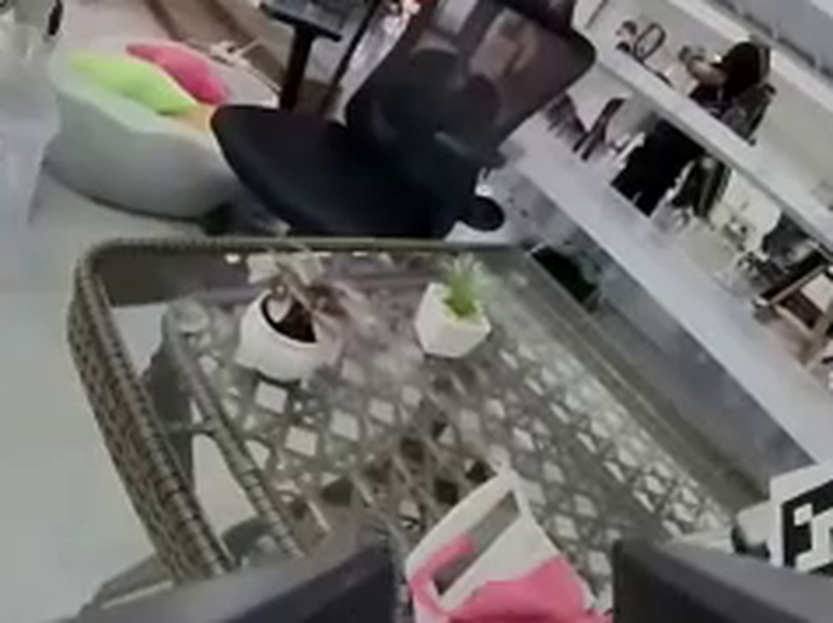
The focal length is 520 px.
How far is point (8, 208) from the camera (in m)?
0.923
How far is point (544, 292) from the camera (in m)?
0.769
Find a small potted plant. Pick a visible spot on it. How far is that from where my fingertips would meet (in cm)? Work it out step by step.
Where the fingertips would meet: pixel (532, 533), depth ≈ 11.0 cm
Small potted plant: pixel (453, 309), depth ≈ 46.7 cm
Ahead = object depth - fingertip depth = 46.7 - 11.0 = 35.7 cm
Right of the fingertips ≈ -4.7 cm
Down from the fingertips ≈ -3.8 cm
Straight-line distance = sqrt(ahead^2 + right^2 + down^2) = sqrt(35.7^2 + (-4.7)^2 + (-3.8)^2) = 36.2 cm
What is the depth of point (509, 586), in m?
0.266
